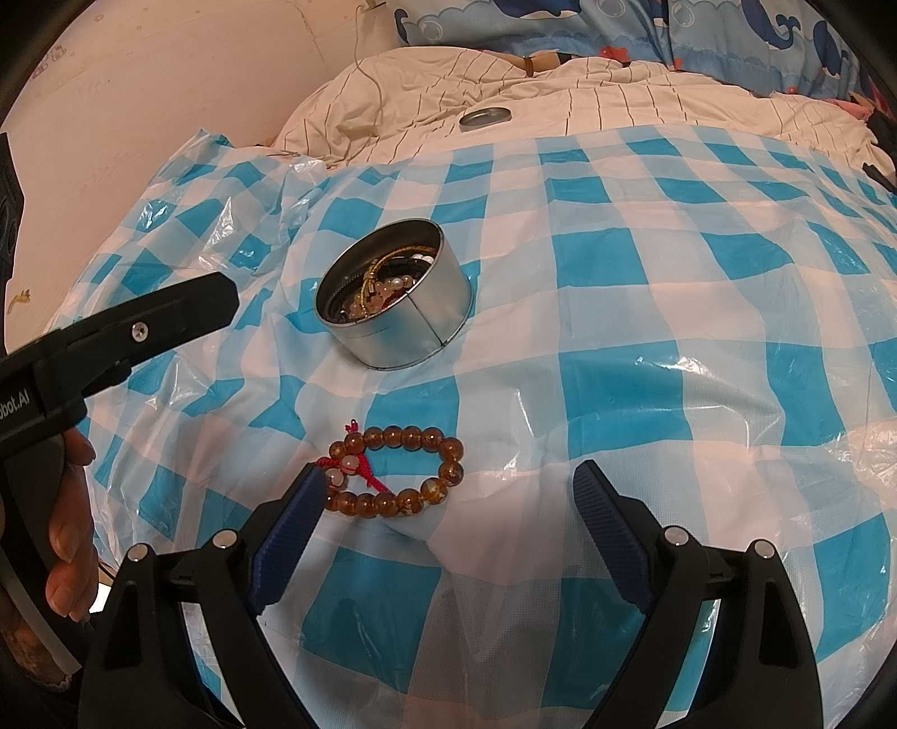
How broad is the round tin at pixel (415, 325)? Round it.
The round tin at pixel (415, 325): about 9 cm.

Please give distance of the blue-and-white checked plastic sheet at pixel (683, 317) from the round tin at pixel (415, 325). Round it.
My estimate is 15 cm.

